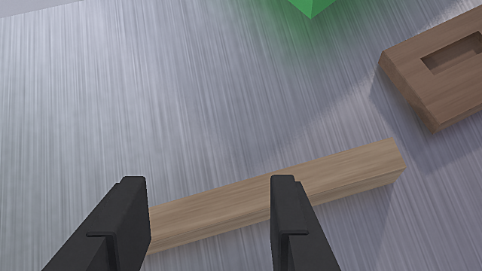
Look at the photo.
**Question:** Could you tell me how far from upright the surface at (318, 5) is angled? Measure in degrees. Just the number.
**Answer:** 0

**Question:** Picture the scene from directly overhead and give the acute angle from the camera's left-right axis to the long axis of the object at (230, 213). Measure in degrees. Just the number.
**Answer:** 15

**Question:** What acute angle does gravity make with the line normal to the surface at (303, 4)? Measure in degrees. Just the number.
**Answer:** 90

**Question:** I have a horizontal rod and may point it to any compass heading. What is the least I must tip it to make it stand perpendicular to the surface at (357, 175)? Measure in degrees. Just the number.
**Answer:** 90

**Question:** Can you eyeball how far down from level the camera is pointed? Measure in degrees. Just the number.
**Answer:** 65

